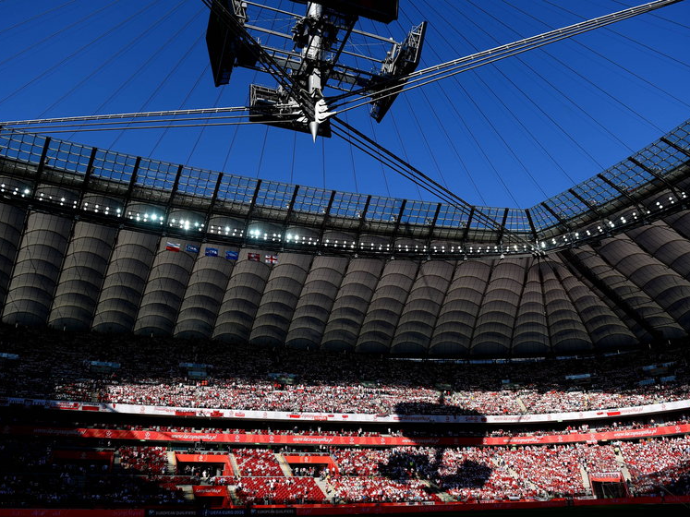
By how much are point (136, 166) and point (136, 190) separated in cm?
264

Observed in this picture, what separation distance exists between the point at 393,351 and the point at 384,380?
14.8 ft

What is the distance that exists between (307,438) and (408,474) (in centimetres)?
1077

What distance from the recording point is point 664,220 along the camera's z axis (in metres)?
52.4

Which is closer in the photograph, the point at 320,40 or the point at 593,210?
the point at 320,40

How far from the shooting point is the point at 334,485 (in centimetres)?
4578

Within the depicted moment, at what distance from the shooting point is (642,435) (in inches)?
2195

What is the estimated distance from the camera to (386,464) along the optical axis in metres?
51.3

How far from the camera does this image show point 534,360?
239 ft

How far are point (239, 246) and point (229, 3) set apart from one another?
34.1 m

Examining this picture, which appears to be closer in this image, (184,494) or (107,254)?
(184,494)

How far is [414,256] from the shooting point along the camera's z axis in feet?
192

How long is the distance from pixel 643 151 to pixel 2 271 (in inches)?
2468

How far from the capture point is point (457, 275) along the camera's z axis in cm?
6198

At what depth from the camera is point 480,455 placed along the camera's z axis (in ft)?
182

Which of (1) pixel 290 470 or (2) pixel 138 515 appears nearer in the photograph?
(2) pixel 138 515

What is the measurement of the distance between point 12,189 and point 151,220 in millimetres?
11894

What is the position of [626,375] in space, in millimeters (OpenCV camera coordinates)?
(34591, 14351, 64527)

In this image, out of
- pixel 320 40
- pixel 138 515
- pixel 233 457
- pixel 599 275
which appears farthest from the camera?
pixel 599 275

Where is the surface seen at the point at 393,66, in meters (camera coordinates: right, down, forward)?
(2.68, -10.54, 28.75)

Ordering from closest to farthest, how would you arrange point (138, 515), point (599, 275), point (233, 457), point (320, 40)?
1. point (320, 40)
2. point (138, 515)
3. point (233, 457)
4. point (599, 275)

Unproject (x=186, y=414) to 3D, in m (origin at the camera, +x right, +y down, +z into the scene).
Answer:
(-15.09, 14.79, 49.89)

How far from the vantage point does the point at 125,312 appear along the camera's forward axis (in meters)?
56.8
